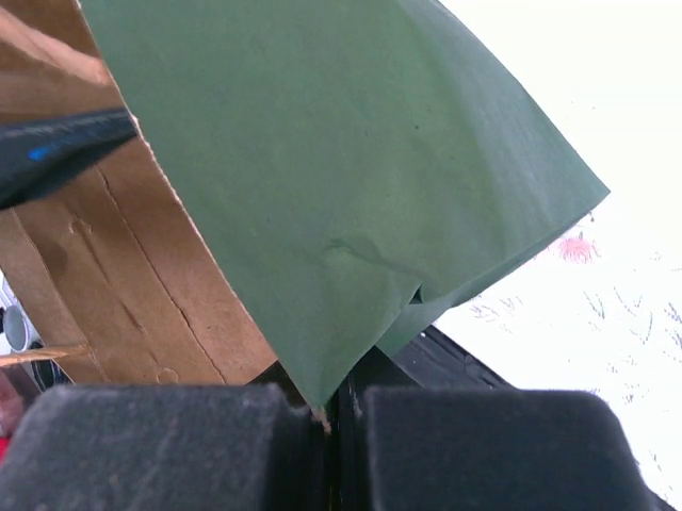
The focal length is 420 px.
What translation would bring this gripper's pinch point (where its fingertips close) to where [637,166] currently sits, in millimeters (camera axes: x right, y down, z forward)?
(196, -81, 123)

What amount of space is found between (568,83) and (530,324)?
17.7cm

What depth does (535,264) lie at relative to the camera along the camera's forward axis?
1.037 ft

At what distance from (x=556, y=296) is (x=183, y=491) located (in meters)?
0.33

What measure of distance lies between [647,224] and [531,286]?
0.281ft

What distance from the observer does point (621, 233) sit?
283 mm

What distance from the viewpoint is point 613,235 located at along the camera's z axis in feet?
0.94

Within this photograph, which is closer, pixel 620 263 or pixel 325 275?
pixel 325 275

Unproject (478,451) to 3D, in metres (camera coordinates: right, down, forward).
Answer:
(0.010, 0.014, 0.031)

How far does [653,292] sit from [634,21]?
17.5 centimetres

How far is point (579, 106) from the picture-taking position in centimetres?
28.6

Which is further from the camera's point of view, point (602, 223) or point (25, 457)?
point (602, 223)

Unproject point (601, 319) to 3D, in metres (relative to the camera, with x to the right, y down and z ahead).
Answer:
(0.186, 0.043, 0.297)

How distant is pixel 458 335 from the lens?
14.14 inches

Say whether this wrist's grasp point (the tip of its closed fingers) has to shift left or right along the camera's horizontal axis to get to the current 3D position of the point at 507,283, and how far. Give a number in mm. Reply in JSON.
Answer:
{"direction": "right", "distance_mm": 133}

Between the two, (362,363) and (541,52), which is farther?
(541,52)

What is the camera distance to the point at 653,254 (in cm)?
27.4

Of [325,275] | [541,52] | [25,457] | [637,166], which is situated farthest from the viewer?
[541,52]

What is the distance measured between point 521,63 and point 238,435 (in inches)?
13.43

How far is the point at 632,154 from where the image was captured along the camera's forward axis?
273 millimetres

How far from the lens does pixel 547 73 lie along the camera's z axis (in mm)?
293

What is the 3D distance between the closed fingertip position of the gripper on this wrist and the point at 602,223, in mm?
234

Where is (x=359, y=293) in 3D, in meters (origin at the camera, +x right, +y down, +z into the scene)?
(0.004, 0.007, 0.089)

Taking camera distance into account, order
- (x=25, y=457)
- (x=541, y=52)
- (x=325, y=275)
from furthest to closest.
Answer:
(x=541, y=52)
(x=325, y=275)
(x=25, y=457)

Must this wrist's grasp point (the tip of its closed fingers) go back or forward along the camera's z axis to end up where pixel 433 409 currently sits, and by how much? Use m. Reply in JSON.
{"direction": "back", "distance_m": 0.117}

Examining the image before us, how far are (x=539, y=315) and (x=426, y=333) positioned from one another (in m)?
0.10

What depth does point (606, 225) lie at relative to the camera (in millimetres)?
287
